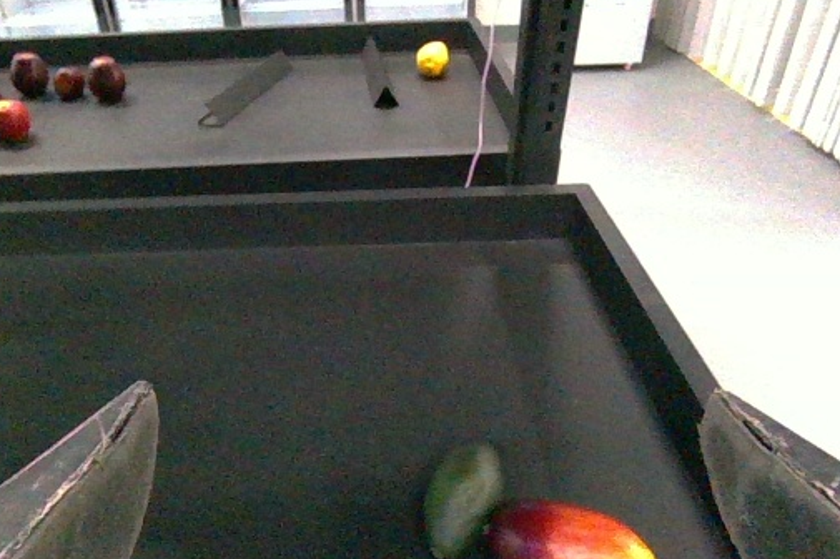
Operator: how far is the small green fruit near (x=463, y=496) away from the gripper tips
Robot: roughly 439mm
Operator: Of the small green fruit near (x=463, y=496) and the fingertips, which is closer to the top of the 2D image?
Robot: the fingertips
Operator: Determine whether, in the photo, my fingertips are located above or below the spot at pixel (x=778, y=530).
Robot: above
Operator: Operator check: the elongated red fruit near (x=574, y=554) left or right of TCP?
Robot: right
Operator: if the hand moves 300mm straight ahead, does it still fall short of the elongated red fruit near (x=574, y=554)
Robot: nope
